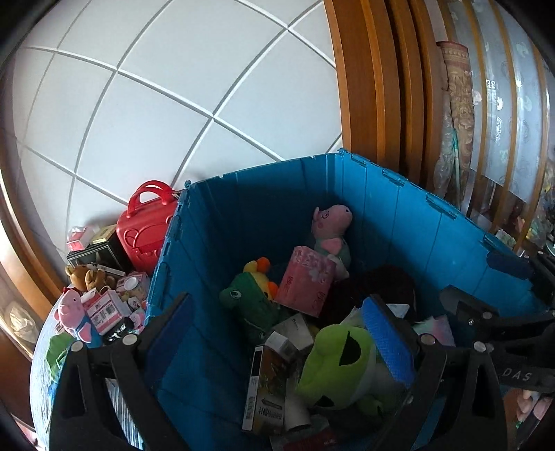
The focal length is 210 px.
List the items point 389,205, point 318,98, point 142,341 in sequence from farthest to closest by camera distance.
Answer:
point 318,98
point 389,205
point 142,341

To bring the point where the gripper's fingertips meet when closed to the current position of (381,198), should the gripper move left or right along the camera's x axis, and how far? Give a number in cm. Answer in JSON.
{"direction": "right", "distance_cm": 19.4}

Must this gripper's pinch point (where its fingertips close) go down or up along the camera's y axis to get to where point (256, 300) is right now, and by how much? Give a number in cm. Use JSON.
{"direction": "down", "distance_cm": 8.1}

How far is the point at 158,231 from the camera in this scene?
568 mm

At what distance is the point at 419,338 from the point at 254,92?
0.677 meters

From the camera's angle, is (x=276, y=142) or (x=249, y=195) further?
(x=276, y=142)

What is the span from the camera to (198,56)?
44.1 cm

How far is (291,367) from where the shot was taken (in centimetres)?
29.6

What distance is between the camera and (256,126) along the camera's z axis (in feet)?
1.998

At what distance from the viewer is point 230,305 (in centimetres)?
33.5

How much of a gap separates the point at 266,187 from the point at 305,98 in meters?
0.359

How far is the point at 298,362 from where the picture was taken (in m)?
0.302

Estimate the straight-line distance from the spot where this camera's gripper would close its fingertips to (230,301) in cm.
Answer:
23.0

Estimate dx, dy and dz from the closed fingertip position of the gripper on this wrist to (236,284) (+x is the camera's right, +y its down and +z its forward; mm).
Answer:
(-65, 58, 226)

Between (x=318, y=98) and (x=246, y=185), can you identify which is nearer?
(x=246, y=185)

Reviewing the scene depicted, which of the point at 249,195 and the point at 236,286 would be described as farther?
the point at 249,195

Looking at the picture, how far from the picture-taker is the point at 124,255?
0.613 meters

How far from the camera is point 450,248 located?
0.714 ft

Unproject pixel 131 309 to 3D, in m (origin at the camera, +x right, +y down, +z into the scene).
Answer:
(-0.387, 0.211, 0.454)

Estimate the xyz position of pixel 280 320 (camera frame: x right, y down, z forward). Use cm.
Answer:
(1.1, 16.1, 36.5)

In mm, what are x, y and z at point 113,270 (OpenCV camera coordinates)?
(-541, 130, 560)

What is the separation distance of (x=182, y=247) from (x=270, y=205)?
26.1cm

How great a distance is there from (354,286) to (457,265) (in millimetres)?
180

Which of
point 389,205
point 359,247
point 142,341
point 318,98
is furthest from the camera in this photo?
point 318,98

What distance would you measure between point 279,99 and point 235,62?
18.7 cm

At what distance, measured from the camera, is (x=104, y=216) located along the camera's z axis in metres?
0.627

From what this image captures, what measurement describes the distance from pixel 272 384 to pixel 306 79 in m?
0.755
